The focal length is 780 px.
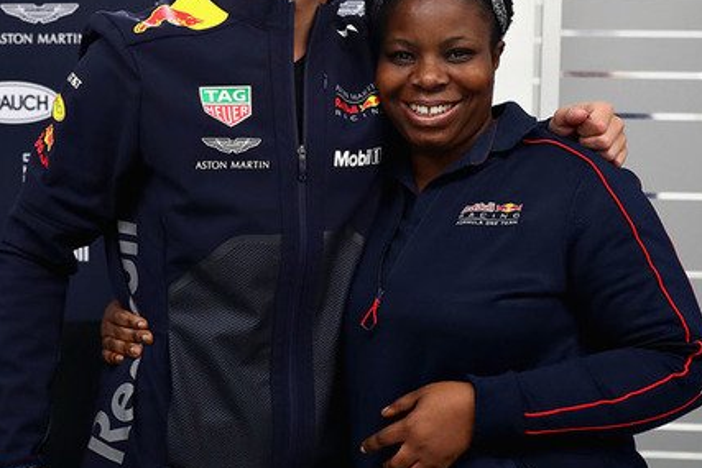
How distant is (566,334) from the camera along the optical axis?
3.79 feet

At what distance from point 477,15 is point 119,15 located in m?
0.56

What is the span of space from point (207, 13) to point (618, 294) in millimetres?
747

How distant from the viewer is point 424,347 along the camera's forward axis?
1.14 m

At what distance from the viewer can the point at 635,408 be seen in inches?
43.4

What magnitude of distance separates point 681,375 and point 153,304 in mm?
769

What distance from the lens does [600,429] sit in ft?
3.63

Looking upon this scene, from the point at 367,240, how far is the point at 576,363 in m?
0.36

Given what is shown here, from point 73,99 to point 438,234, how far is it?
1.96ft

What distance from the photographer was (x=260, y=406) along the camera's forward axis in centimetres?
121

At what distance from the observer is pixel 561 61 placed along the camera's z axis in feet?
6.72

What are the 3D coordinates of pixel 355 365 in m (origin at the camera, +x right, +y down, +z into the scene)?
(0.01, 0.20, 1.21)

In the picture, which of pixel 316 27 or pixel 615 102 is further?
pixel 615 102

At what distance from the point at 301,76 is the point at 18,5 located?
1061mm

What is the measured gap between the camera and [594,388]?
1089 mm

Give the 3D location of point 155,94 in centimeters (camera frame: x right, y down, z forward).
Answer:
(-30, -22, 118)

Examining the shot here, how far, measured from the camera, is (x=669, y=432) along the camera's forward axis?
220 cm

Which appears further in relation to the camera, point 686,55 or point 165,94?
point 686,55

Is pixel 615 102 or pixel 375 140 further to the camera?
pixel 615 102

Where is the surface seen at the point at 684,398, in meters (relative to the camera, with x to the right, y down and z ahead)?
(0.46, 0.22, 1.13)

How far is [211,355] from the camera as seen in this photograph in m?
1.19
